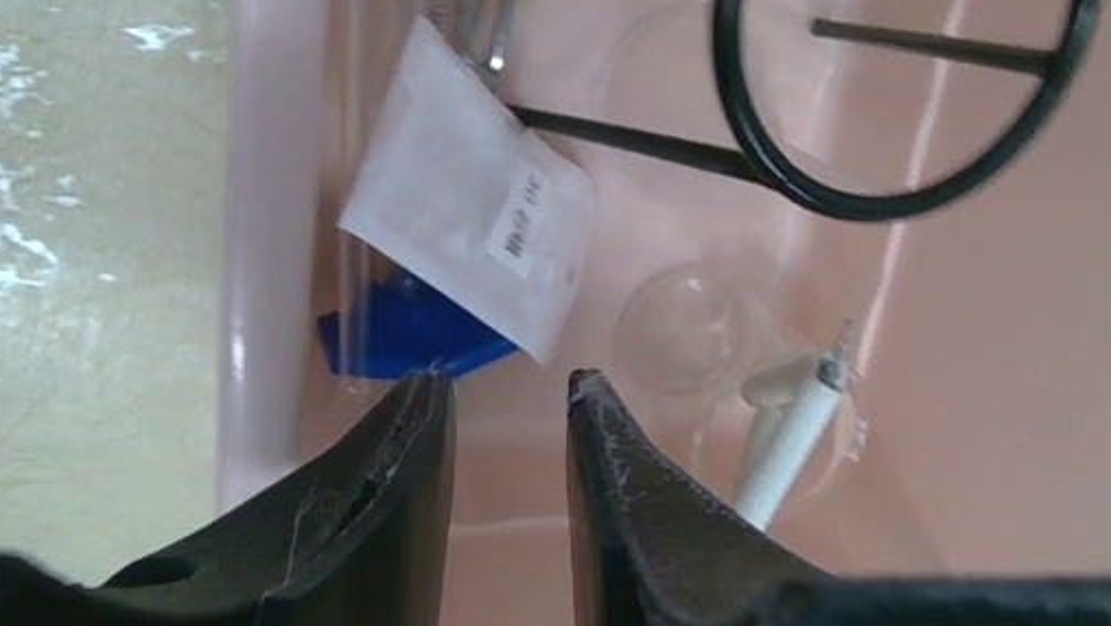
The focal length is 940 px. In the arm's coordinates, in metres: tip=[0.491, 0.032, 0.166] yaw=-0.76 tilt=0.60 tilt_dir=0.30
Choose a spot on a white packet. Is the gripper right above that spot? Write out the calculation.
White packet: pixel (471, 189)
Where the gripper would land: (413, 229)
Gap right in the image ≈ 0.018 m
Gap up in the image ≈ 0.004 m
Image right, in the arm's axes = (cos(yaw), sin(yaw)) = (cos(-0.76), sin(-0.76)) = (0.725, -0.689)
Image up, in the arm's axes = (-sin(yaw), cos(yaw)) = (0.689, 0.725)
Move = gap right × image right + gap up × image up = 0.018 × (0.725, -0.689) + 0.004 × (0.689, 0.725) = (0.016, -0.010) m
Target = tip + move = (0.491, 0.032) + (0.016, -0.010) = (0.507, 0.022) m
Distance to move = √(0.016² + (-0.010)²) = 0.019 m
Lined up (within 0.02 m)? 0.019 < 0.02, so yes
